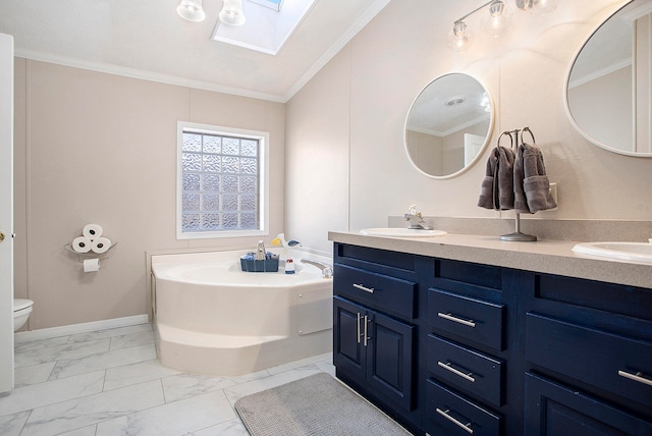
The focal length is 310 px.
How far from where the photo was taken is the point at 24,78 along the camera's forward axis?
110 inches

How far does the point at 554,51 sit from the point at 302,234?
2673mm

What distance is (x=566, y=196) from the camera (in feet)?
4.44

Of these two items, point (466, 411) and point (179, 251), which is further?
point (179, 251)

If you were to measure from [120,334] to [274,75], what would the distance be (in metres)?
3.01

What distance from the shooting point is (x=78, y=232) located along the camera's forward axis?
9.78 ft

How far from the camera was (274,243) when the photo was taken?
3.60 metres

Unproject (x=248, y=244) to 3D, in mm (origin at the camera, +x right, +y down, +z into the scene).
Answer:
(-941, 326, 3746)

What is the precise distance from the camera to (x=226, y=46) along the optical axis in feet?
9.12

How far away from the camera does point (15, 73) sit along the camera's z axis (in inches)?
108

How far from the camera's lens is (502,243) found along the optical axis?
4.04 ft

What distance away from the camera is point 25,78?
2787 mm

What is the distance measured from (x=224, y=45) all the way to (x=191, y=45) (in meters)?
0.30

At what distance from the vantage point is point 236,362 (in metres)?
2.14

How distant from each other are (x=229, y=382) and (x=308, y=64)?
2.90 metres

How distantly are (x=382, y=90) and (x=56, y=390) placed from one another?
9.81 feet

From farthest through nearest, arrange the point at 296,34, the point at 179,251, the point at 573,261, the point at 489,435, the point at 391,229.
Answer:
1. the point at 179,251
2. the point at 296,34
3. the point at 391,229
4. the point at 489,435
5. the point at 573,261

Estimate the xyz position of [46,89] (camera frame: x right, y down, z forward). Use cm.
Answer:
(-257, -118, 285)

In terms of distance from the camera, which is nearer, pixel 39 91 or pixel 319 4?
pixel 319 4

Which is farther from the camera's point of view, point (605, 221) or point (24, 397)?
point (24, 397)

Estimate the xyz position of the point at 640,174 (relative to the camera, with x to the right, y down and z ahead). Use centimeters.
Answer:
(117, -16, 116)

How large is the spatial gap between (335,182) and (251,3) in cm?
168

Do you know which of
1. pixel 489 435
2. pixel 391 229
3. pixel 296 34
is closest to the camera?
pixel 489 435
